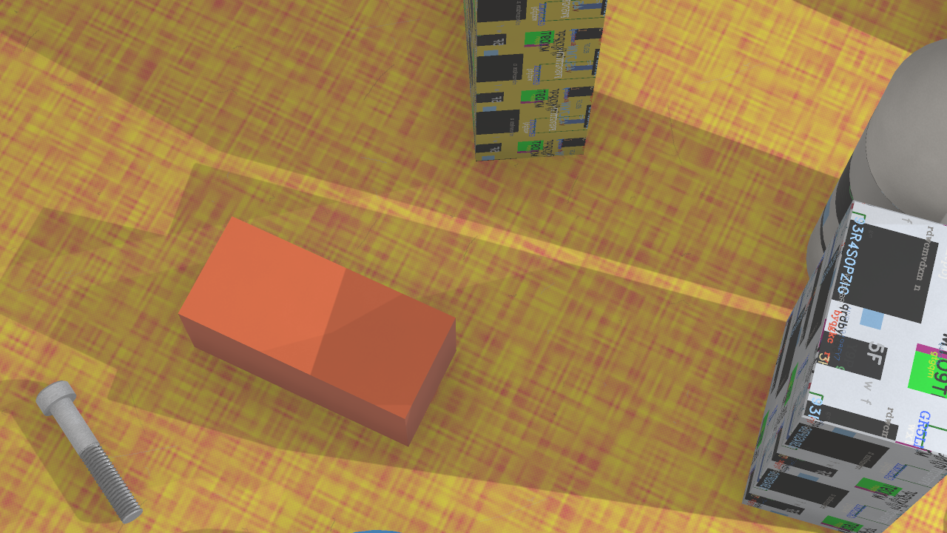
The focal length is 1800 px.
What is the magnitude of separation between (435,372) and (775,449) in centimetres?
17.7

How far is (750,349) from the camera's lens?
92.8 cm

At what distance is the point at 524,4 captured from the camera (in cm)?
79.7

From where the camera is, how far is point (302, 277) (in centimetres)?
88.2

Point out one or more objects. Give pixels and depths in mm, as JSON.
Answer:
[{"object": "bolt", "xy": [88, 448], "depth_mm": 895}]

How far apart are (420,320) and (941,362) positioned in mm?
254

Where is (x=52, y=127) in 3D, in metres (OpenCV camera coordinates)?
(-0.226, -0.075, 0.968)

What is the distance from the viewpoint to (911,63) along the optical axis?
2.513 feet

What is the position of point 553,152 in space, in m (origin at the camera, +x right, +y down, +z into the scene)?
(0.043, -0.060, 0.959)

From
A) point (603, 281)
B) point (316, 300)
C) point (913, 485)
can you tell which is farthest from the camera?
point (603, 281)

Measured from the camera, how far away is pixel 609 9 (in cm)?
99.3

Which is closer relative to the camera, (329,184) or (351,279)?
(351,279)

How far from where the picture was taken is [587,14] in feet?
2.659

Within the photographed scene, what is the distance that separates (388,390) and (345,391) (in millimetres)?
21

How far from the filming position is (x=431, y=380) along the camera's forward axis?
88.9cm

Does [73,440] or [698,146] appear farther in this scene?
[698,146]

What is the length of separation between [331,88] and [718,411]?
271 mm

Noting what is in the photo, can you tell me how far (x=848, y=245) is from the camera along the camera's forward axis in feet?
2.507
